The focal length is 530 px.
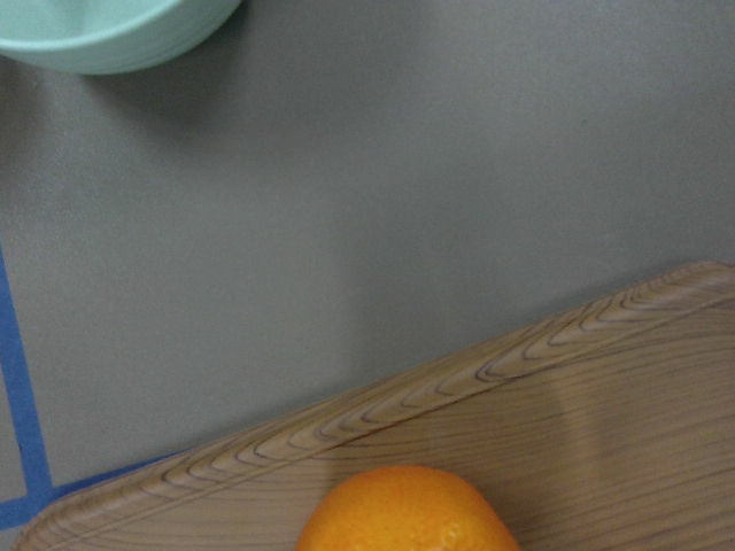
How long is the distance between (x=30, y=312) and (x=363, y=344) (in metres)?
0.13

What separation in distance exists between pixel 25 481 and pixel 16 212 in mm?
106

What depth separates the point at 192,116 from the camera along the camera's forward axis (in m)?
0.22

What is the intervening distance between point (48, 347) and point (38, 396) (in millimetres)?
19

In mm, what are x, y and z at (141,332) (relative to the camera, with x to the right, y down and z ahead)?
(-88, 21, 207)

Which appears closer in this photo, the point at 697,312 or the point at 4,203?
the point at 697,312

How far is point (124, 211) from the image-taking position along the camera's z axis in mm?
214

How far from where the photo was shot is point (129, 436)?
20.3 centimetres

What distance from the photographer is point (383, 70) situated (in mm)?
214

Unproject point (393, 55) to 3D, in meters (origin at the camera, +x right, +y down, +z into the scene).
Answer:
(0.010, -0.090, 0.215)

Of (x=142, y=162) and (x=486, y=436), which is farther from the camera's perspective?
(x=142, y=162)

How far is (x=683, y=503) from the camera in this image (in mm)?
180

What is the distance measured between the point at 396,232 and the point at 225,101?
8.8 centimetres

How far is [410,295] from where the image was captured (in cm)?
20.3

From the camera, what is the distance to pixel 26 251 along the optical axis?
21.4 cm

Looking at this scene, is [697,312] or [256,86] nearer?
[697,312]

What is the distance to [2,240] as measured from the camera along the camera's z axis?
0.21m

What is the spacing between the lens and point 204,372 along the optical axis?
0.20m

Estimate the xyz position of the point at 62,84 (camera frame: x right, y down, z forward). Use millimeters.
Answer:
(-127, -81, 222)

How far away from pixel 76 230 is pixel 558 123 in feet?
0.64

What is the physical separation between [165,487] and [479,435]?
11.2 centimetres
